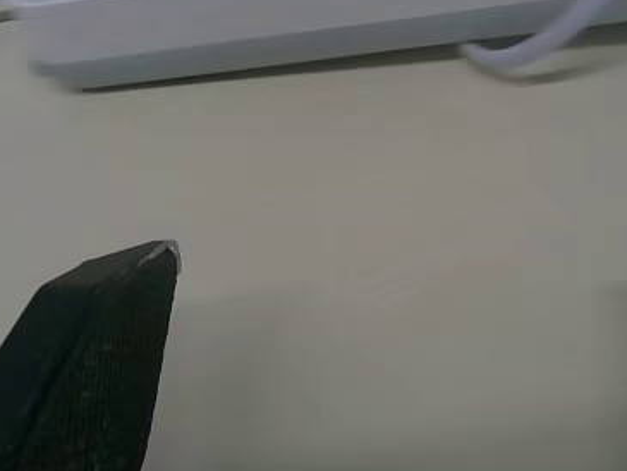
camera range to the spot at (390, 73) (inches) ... 6.7
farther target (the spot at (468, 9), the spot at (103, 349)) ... spot at (468, 9)
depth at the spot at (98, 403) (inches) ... 2.9
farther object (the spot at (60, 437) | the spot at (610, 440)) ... spot at (610, 440)
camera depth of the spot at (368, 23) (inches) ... 6.3
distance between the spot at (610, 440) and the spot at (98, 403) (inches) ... 2.7
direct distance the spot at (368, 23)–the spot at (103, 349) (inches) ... 4.4
